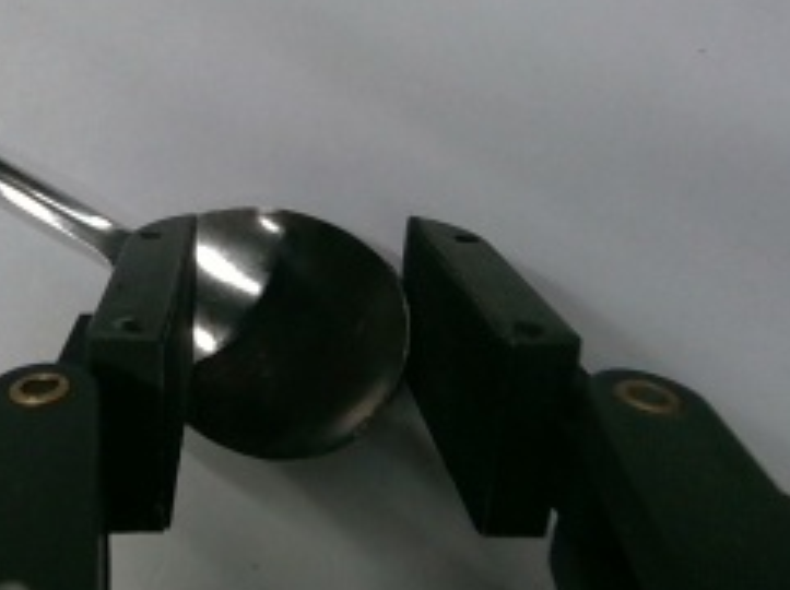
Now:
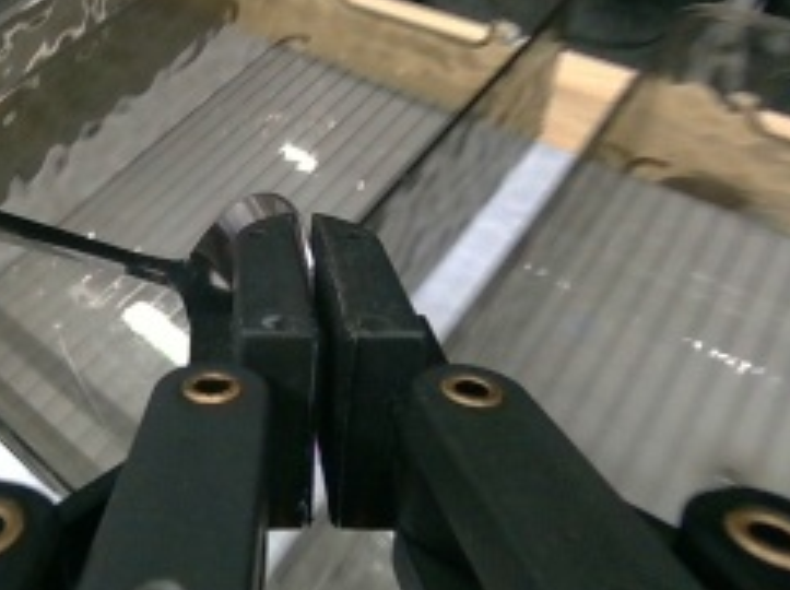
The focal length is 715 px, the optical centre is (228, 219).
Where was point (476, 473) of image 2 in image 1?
on the gripper
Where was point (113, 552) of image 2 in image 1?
on the gripper
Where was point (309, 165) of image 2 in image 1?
out of view
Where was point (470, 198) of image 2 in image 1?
out of view
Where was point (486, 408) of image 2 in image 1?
on the gripper
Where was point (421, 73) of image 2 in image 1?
out of view
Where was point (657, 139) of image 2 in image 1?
out of view
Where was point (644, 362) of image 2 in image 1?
out of view
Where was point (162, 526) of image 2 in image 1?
on the gripper
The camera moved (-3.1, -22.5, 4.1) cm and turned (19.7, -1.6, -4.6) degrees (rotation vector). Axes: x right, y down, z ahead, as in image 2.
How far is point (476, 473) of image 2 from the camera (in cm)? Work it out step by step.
Match in image 1: it moves with the camera, so can't triangulate
Depth ≈ 5.7 cm
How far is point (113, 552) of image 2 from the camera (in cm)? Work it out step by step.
Match in image 1: it moves with the camera, so can't triangulate
Depth ≈ 5.0 cm
